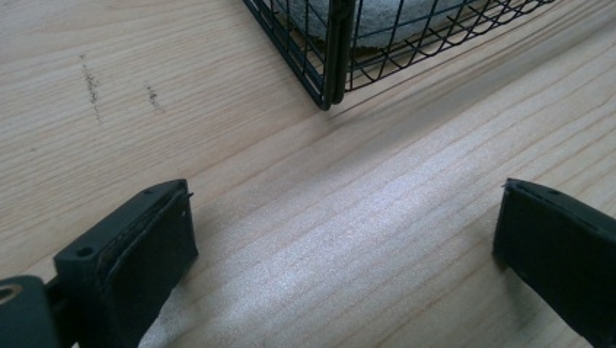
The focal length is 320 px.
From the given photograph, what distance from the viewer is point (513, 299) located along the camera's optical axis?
0.297 feet

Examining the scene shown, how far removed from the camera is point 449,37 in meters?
0.139

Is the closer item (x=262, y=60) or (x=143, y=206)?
(x=143, y=206)

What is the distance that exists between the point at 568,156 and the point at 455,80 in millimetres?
49

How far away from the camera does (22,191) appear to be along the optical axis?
4.28 inches

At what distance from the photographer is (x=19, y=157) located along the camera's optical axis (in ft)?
0.376

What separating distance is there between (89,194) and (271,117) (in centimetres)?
6.9

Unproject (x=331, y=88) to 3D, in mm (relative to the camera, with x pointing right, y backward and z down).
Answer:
(7, -100, -27)

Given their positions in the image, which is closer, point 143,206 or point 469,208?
point 143,206

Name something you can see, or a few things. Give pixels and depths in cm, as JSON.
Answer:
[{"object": "table", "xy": [364, 217], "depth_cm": 10.3}]

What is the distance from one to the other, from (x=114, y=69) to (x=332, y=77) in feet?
0.324

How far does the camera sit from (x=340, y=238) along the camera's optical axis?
10.0cm

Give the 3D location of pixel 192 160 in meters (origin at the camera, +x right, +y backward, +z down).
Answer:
(-0.041, -0.113, -0.005)

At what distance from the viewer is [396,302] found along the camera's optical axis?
91 millimetres

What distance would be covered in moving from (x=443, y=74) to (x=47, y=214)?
15.4cm

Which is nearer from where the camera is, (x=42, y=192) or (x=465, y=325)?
(x=465, y=325)

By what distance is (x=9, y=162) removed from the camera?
114mm

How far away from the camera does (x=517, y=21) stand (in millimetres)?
142
